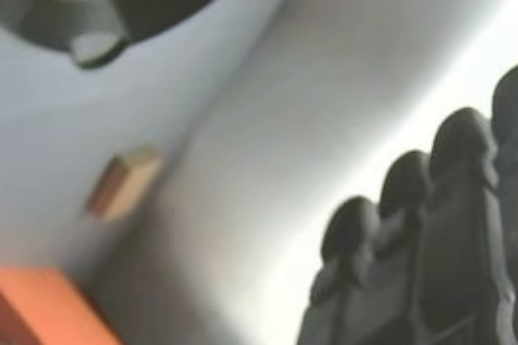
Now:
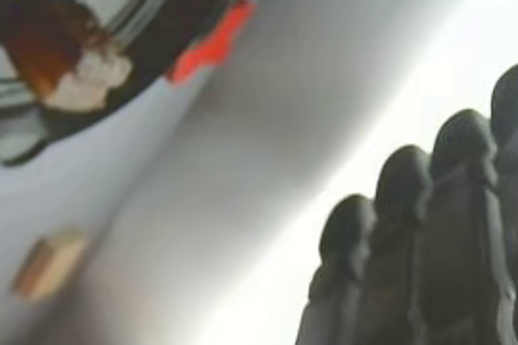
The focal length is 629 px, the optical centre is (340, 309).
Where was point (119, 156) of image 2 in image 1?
[198, 69]
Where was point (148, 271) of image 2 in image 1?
[222, 197]
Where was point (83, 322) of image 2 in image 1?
[156, 248]
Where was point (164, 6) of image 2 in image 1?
out of view
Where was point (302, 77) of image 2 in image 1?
out of view
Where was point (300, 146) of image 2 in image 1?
[389, 64]
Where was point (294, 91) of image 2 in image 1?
[387, 0]
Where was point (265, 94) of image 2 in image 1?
[355, 4]
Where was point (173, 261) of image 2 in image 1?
[248, 188]
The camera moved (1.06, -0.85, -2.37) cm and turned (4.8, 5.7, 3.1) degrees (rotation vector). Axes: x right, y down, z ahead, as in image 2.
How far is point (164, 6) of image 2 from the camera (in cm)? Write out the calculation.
Match in image 1: out of view, so can't triangulate
Depth by eye ~ 30.4 cm
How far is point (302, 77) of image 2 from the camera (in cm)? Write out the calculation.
Match in image 1: out of view, so can't triangulate
Depth by eye ~ 40.8 cm
